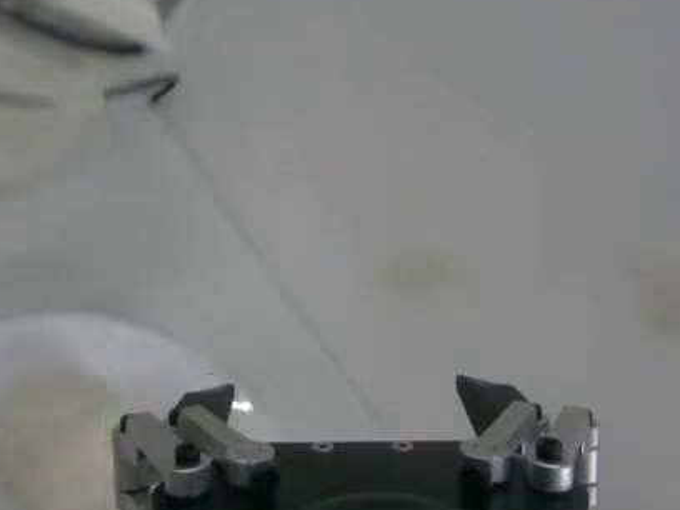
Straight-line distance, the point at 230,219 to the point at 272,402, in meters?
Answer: about 0.242 meters
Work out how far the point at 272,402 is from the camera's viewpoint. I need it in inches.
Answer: about 19.3 inches
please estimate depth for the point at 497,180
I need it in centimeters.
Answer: about 54.2 centimeters
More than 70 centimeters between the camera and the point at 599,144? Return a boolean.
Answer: false
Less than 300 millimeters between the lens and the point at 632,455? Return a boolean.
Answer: false
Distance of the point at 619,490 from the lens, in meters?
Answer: about 0.539 meters
